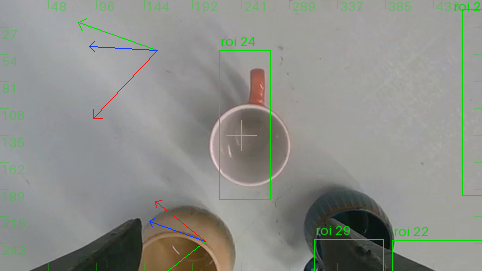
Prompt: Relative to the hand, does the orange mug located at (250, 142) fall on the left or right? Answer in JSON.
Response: {"result": "right"}

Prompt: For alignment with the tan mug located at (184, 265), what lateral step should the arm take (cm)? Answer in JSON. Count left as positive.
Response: {"left_cm": 5.7}

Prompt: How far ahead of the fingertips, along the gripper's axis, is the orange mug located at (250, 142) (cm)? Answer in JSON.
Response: {"result_cm": 18.8}

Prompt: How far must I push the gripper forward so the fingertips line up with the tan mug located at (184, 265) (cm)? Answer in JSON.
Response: {"result_cm": 10.0}

